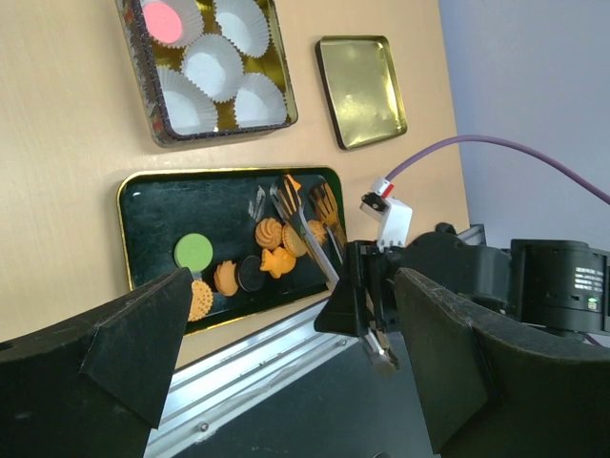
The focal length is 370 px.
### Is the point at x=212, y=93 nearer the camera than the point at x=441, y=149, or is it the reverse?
The point at x=212, y=93.

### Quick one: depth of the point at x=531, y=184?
30.4 in.

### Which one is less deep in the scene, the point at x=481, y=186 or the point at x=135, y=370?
The point at x=135, y=370.

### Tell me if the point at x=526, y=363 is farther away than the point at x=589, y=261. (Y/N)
N.

